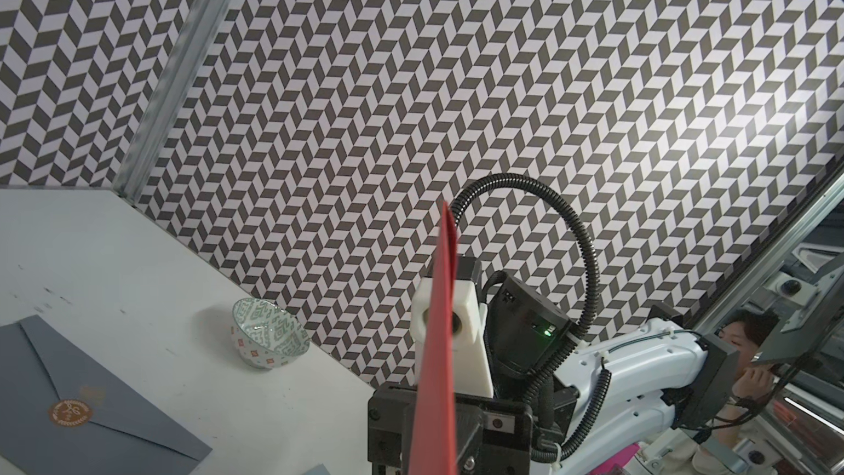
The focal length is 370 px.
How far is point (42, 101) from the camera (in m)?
0.487
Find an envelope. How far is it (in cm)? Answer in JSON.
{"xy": [9, 380], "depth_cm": 32.5}
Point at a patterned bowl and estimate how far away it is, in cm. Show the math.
Location: (271, 321)
Endpoints: (245, 298), (286, 364)
Size in pixels = √((286 - 245)² + (364 - 298)²) = 78 px
Physical size ≈ 12.0 cm
Depth = focal length × physical size / size in pixels = 370 × 12.0 / 78 = 56.9 cm
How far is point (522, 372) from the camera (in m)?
0.279
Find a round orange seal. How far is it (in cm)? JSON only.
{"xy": [70, 412], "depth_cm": 33.4}
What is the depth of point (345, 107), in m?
0.655
